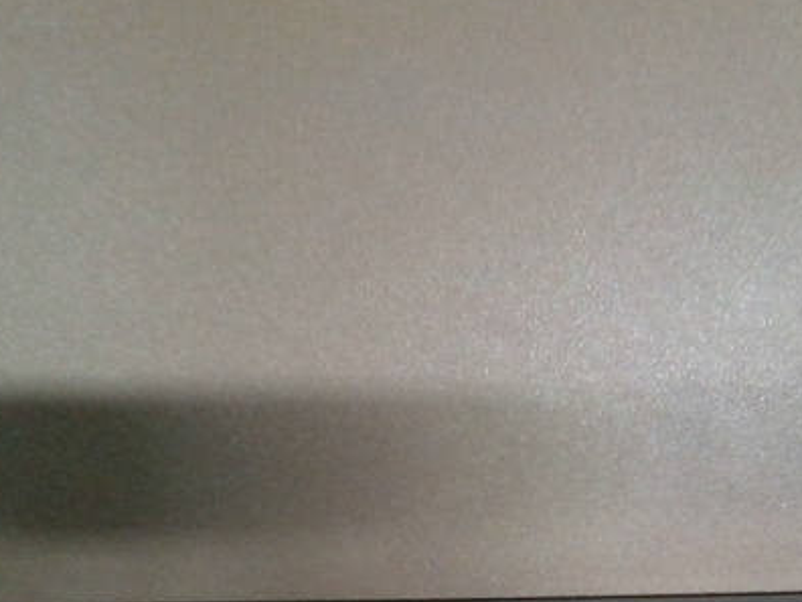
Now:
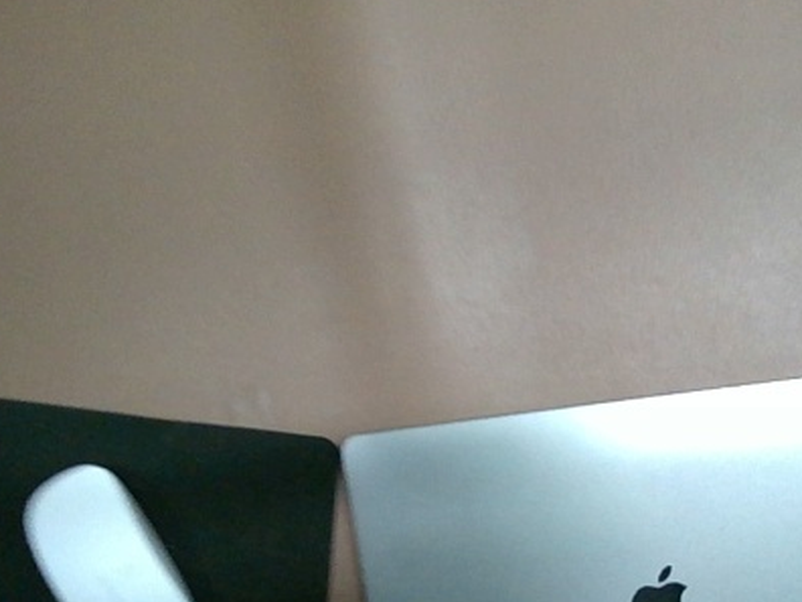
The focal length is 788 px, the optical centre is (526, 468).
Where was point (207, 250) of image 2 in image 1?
out of view
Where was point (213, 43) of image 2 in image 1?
out of view
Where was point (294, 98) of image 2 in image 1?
out of view
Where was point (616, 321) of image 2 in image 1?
[390, 423]
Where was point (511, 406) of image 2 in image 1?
[102, 598]
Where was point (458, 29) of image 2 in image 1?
out of view
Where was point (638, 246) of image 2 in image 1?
[465, 252]
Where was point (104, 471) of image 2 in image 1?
out of view
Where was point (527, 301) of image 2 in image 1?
[171, 343]
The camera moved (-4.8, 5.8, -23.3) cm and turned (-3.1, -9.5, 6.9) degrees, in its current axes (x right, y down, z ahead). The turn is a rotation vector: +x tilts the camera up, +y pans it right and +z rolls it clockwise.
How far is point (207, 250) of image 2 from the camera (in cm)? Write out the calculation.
Match in image 1: out of view, so can't triangulate
Depth by eye: about 40.0 cm
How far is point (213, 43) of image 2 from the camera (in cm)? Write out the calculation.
Match in image 1: out of view, so can't triangulate
Depth by eye: about 38.6 cm
